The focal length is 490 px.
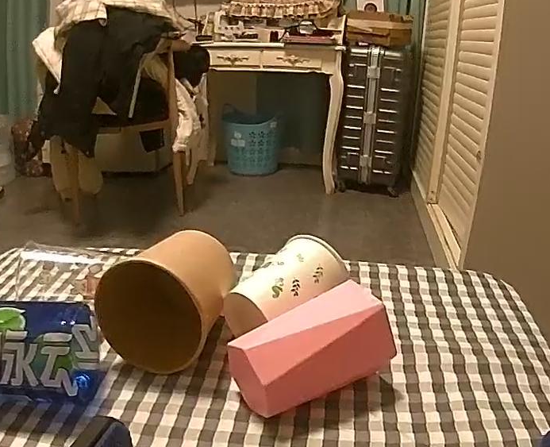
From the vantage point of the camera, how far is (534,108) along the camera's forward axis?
103.1 centimetres

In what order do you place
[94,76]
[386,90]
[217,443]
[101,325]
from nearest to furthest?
[217,443]
[101,325]
[94,76]
[386,90]

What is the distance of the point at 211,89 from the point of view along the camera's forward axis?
105.07 inches

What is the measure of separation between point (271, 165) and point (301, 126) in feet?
0.889

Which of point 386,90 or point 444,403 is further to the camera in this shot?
point 386,90

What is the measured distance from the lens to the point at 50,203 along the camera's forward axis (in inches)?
88.49

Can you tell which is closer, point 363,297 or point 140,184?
point 363,297

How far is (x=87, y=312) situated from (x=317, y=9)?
2321 millimetres

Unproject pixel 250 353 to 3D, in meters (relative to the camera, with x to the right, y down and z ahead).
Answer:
(-0.015, 0.076, 0.281)

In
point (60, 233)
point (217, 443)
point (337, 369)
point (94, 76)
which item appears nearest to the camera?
point (217, 443)

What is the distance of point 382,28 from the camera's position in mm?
2084

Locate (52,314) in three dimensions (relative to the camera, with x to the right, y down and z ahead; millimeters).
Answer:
(-146, 55, 291)

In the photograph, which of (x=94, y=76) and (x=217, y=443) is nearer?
(x=217, y=443)

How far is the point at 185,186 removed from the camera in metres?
2.175

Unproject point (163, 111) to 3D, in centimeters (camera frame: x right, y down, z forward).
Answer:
(-44.8, -44.7, 188.1)

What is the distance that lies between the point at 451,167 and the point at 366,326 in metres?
1.462

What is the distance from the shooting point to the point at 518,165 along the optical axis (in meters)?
1.087

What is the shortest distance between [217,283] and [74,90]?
1.443 meters

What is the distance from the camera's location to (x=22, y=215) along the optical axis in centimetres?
210.2

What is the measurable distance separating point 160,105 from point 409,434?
5.849ft

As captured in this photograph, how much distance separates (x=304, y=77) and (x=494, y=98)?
1.569 m

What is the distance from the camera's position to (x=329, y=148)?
2307 mm

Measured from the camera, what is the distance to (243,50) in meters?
2.216
